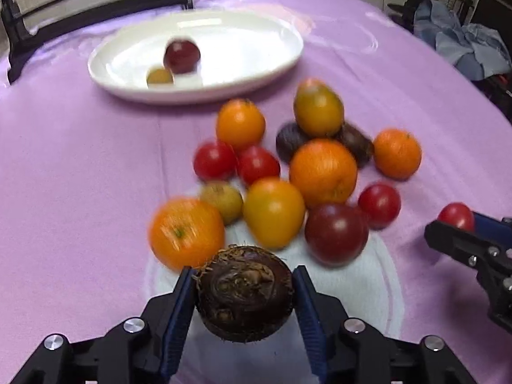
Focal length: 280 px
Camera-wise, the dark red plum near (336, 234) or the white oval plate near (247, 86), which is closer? the dark red plum
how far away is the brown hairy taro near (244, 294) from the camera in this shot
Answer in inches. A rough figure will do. The camera is 4 inches from the brown hairy taro near (244, 294).
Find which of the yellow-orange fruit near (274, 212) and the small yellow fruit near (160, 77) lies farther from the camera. The small yellow fruit is further away.
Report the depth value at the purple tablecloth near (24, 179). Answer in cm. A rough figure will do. Estimated at 20 centimeters.
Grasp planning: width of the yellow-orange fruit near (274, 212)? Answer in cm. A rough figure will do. Approximately 4 centimeters.
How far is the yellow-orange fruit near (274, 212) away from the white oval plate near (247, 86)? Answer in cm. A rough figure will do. Straight line: 13 centimeters.
